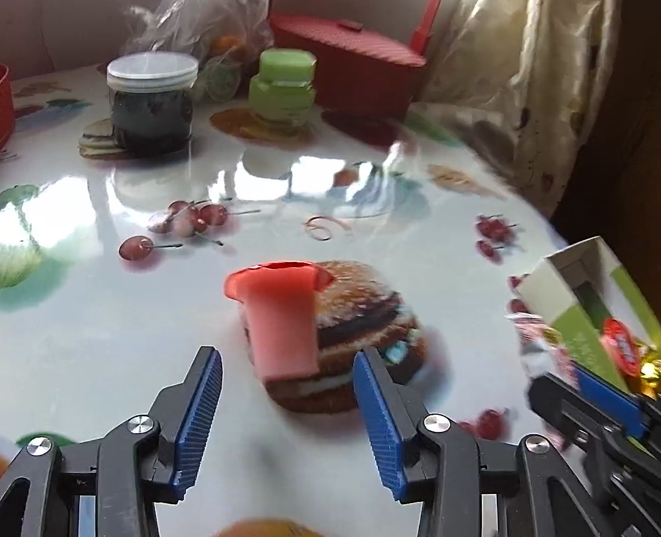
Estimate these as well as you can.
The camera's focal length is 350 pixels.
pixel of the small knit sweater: not in frame
the red lidded basket distance from viewpoint: 319 millimetres
the curtain camera distance: 499 millimetres
point (323,505) depth (from camera): 116 millimetres
point (130,48) observed depth: 252 millimetres
white lid (x, y): (153,67)
red lid position in the image: (282,321)
